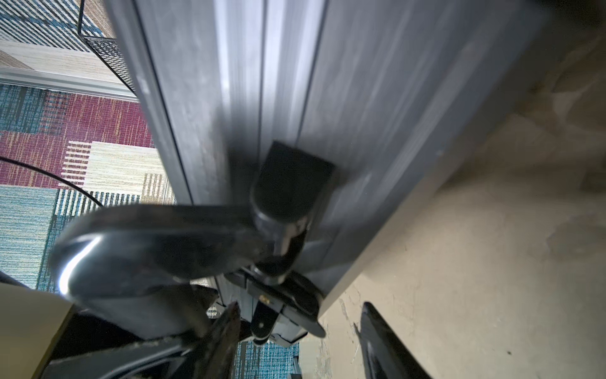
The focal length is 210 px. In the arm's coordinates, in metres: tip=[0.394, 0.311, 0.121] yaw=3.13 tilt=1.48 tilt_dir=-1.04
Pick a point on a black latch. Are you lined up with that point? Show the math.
Black latch: at (285, 309)
Spot straight below the gripper: (300, 309)
Error right in the picture ≈ -0.007 m
Error up in the picture ≈ 0.000 m
Picture right, in the arm's axes = (cos(yaw), sin(yaw)) = (cos(3.13), sin(3.13)) = (-1.000, 0.012)
Picture up, in the arm's axes = (-sin(yaw), cos(yaw)) = (-0.012, -1.000)
Move = error right × picture right + error up × picture up = -0.007 × (-1.000, 0.012) + 0.000 × (-0.012, -1.000) = (0.007, 0.000) m
Goal = tip + move = (0.394, 0.311) + (0.007, 0.000) = (0.401, 0.311) m
Distance to move = √(0.007² + 0.000²) = 0.007 m
Lined up (within 0.02 m)? 0.007 < 0.02, so yes
